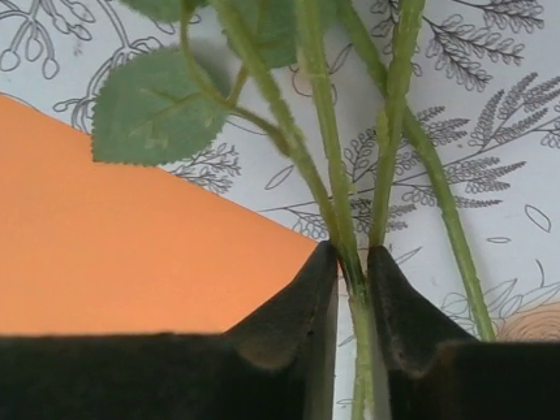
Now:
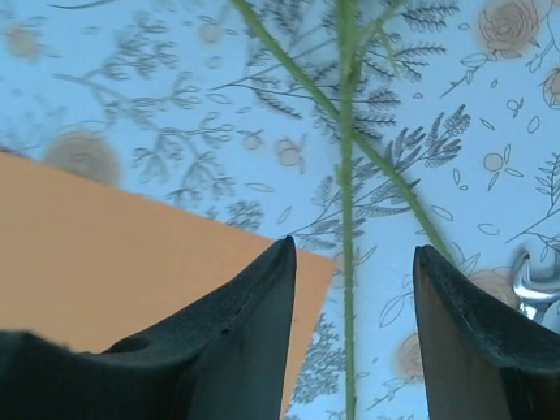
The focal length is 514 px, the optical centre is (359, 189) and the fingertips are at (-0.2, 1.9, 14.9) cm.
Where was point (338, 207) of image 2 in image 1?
[372, 182]
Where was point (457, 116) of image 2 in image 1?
out of view
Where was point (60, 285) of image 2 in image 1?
out of view
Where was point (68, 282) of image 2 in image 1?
out of view
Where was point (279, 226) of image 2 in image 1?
[267, 194]
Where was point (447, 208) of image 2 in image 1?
[547, 212]
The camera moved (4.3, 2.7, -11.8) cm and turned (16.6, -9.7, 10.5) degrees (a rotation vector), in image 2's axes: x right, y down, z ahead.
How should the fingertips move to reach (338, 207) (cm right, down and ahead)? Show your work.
In image 1: (372, 182)
Lens distortion: small
Corrected for the turn = (372, 182) rotated by (-16.6, 9.7, -10.5) degrees = (475, 325)
Parallax in x = 475 - 338 = 137 px
Pixels from centre = 475 - 359 = 116 px
Depth = (focal length · move right - pixels from centre · move ahead) / parallax = (514 · 4.3 - 116 · (-11.8)) / 137 = (2210.2 - (-1368.8)) / 137 = 3579 / 137 = 26.1 cm
Right of the camera = (x - centre x) · depth / focal length = (338 - 359) · 26.1 / 514 = -1.1 cm
Down from the camera = (y - centre y) · depth / focal length = (207 - 189) · 26.1 / 514 = 0.9 cm
From the fingertips = (right, down, depth) - fingertips = (-1.1, 0.9, 26.1) - (-0.2, 1.9, 14.9) = (-0.9, -1.0, 11.2) cm
If I closed now, would that point be between the fingertips? no
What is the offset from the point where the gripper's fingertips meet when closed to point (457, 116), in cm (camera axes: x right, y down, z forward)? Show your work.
In image 1: out of view, so can't triangulate
Depth by eye ≈ 24.5 cm
Right of the camera = (x - centre x) · depth / focal length = (457 - 359) · 24.5 / 514 = 4.7 cm
Down from the camera = (y - centre y) · depth / focal length = (116 - 189) · 24.5 / 514 = -3.5 cm
From the fingertips = (right, down, depth) - fingertips = (4.7, -3.5, 24.5) - (-0.2, 1.9, 14.9) = (4.9, -5.4, 9.6) cm
If I closed now, would that point be between the fingertips? no
